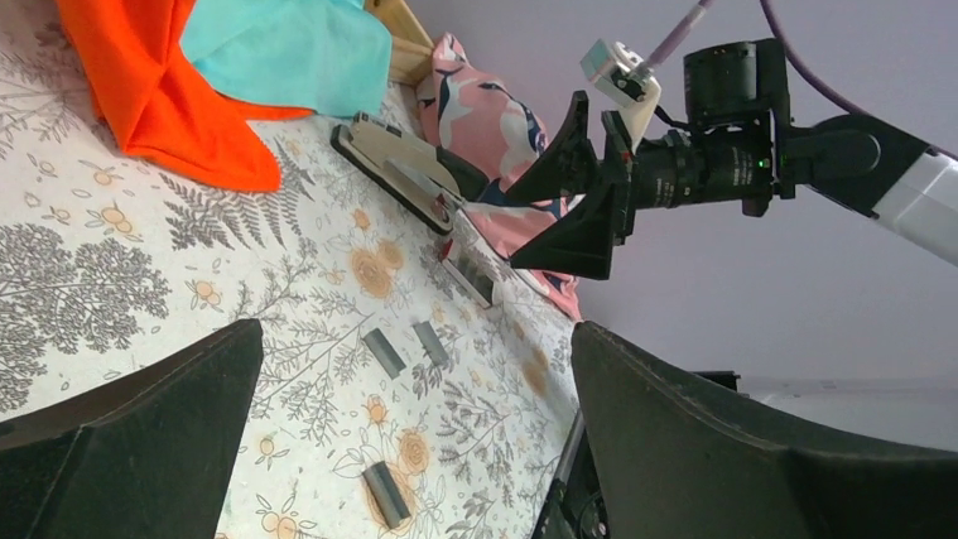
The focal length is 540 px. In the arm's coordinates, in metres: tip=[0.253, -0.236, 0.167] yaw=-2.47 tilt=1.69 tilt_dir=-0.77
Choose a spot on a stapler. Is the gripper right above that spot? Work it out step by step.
Stapler: at (413, 181)
Spot straight below the gripper: (142, 515)
Gap right in the picture ≈ 0.119 m
Gap up in the picture ≈ 0.369 m
Picture right, in the arm's axes = (cos(yaw), sin(yaw)) = (cos(-2.47), sin(-2.47)) = (-0.783, -0.622)
Picture up, in the arm's axes = (-sin(yaw), cos(yaw)) = (0.622, -0.783)
Move = gap right × picture right + gap up × picture up = 0.119 × (-0.783, -0.622) + 0.369 × (0.622, -0.783) = (0.136, -0.363) m
Target = tip + move = (0.253, -0.236) + (0.136, -0.363) = (0.389, -0.599) m
Length of the move = √(0.136² + (-0.363)²) = 0.388 m
Lined up (within 0.02 m)? 0.388 ≥ 0.02, so no
